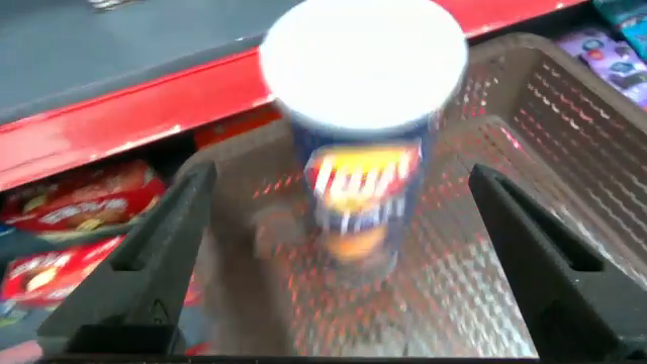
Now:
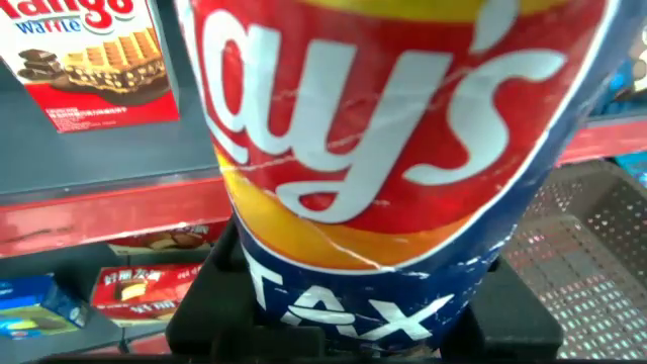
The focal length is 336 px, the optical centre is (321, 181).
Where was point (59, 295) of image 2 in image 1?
out of view
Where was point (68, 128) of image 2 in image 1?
out of view
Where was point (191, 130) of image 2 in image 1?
out of view
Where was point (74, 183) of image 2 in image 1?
out of view
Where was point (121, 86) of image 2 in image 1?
out of view
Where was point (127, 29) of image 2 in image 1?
out of view
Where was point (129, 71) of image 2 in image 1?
out of view
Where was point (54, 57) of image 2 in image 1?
out of view
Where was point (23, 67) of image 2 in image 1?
out of view
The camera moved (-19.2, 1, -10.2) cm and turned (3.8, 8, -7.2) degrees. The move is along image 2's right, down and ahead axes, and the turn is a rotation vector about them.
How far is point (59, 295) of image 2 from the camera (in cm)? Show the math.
Match in image 1: out of view, so can't triangulate
Estimated depth ≈ 46.7 cm
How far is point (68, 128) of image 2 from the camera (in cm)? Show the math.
Match in image 1: out of view, so can't triangulate
Estimated depth ≈ 26.1 cm
